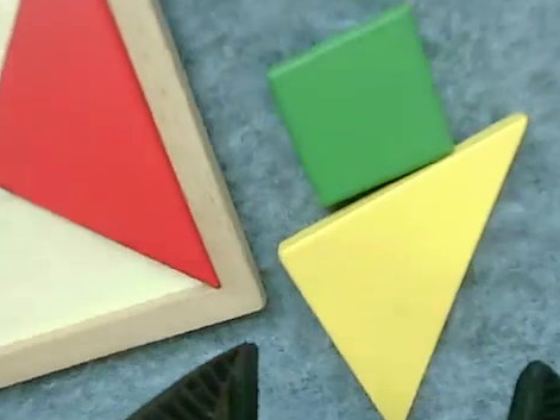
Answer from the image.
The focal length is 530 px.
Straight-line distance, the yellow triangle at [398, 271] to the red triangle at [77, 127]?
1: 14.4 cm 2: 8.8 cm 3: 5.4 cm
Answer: 2: 8.8 cm
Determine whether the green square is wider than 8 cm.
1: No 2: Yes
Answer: 1: No
